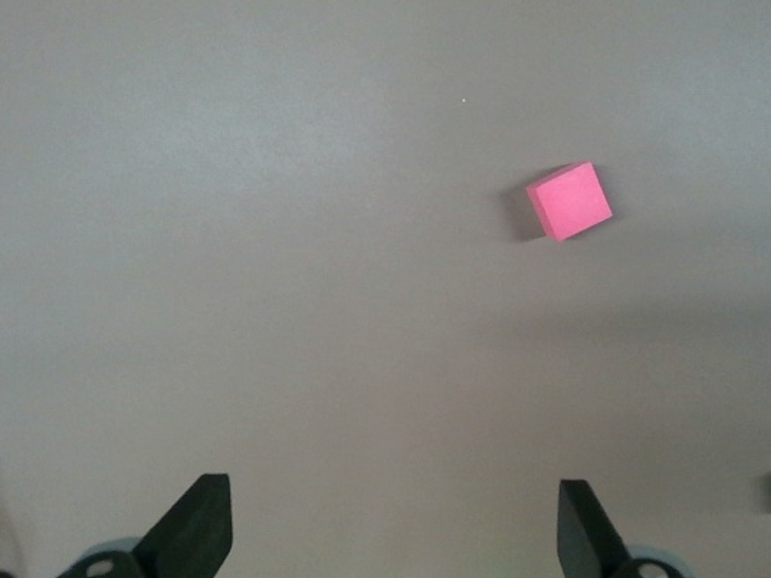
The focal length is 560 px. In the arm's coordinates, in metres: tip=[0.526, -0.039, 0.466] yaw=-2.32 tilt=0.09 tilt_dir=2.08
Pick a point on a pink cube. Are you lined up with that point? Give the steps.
Pink cube: pixel (567, 199)
Where the gripper would land: (432, 281)
Error right in the image: about 0.136 m
Error up in the image: about 0.089 m
Image right, in the arm's axes = (cos(yaw), sin(yaw)) = (cos(-2.32), sin(-2.32)) = (-0.681, -0.732)
Image up, in the arm's axes = (-sin(yaw), cos(yaw)) = (0.732, -0.681)
Move = error right * image right + error up * image up = 0.136 * (-0.681, -0.732) + 0.089 * (0.732, -0.681) = (-0.027, -0.160) m
Target = tip + move = (0.526, -0.039) + (-0.027, -0.160) = (0.499, -0.199) m
Length of the move = sqrt((-0.027)^2 + (-0.160)^2) = 0.162 m
Lined up (within 0.02 m)? 0.162 >= 0.02, so no
